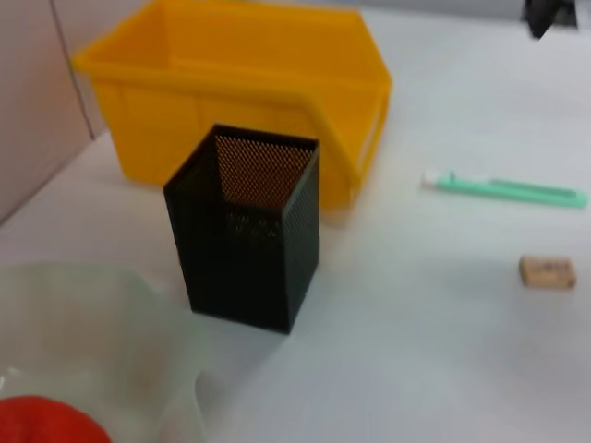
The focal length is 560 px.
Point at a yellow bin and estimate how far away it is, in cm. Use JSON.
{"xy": [169, 96], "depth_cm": 40.9}
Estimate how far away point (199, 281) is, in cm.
35.8
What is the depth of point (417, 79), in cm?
62.0
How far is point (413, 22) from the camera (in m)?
0.74
